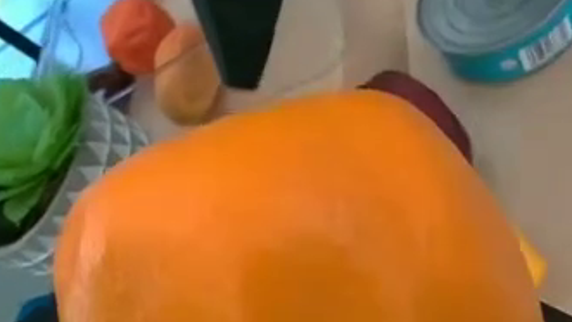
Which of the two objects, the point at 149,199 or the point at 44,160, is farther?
the point at 44,160

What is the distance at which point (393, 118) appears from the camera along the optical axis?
7.4 cm

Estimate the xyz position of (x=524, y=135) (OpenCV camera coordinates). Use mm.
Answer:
(139, -14, 349)

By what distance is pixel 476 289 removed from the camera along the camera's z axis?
0.216ft

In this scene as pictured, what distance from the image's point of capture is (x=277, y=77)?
488 mm

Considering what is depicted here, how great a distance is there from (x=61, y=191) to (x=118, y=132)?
60mm

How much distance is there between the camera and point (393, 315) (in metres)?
0.06

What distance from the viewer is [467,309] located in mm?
65

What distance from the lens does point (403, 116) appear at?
2.97 inches

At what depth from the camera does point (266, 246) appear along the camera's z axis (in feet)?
0.20

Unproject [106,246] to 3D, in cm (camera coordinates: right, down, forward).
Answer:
(-2.3, 1.1, 6.8)

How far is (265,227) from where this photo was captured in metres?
0.06

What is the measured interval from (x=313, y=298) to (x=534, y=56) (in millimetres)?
340

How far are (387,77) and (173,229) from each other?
1.050 feet

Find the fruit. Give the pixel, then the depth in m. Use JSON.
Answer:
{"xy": [299, 298], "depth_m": 0.061}

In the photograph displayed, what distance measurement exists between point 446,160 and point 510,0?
33.7 cm

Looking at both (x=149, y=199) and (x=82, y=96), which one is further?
(x=82, y=96)
